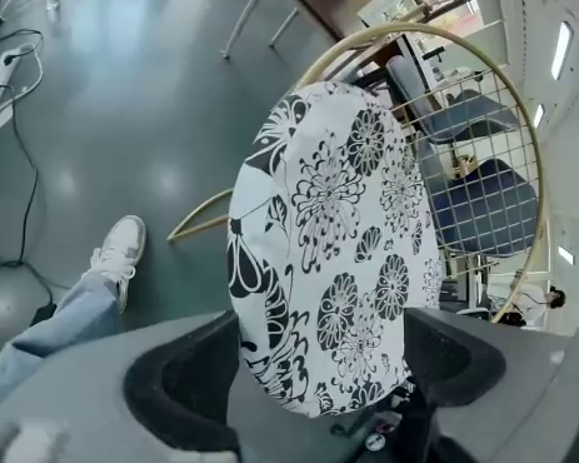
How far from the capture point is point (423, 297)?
0.277 metres

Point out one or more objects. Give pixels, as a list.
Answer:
- cushion (335, 218)

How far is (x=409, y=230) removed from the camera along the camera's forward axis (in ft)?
0.931

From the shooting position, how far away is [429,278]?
0.947 ft

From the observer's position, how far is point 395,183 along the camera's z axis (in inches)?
10.11

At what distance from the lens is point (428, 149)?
558 mm

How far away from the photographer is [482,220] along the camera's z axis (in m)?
0.539

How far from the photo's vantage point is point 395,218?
0.870 ft

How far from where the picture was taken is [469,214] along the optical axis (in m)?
0.595

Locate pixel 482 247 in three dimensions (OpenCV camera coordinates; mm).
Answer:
(749, 71, 519)
